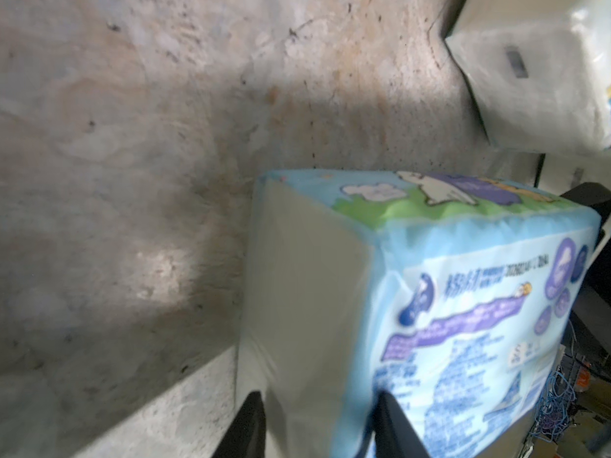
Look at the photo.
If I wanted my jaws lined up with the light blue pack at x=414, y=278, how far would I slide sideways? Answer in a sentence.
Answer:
Seen from the wrist camera, the light blue pack at x=414, y=278 is offset from the fingertips by 2.3 cm to the right.
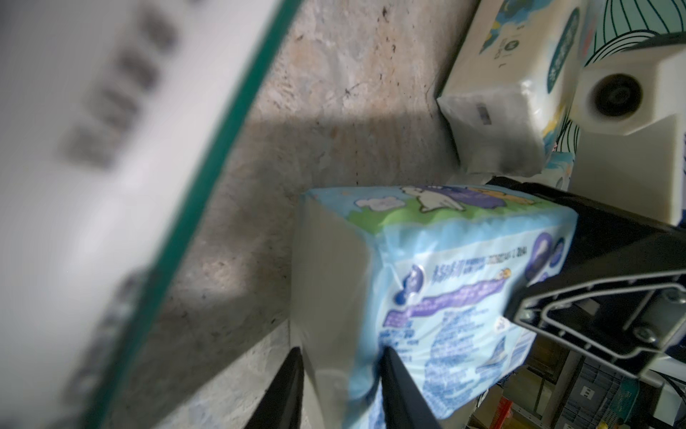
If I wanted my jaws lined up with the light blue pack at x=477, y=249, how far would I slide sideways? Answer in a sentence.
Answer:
Seen from the wrist camera, the light blue pack at x=477, y=249 is offset from the fingertips by 5.4 cm to the right.
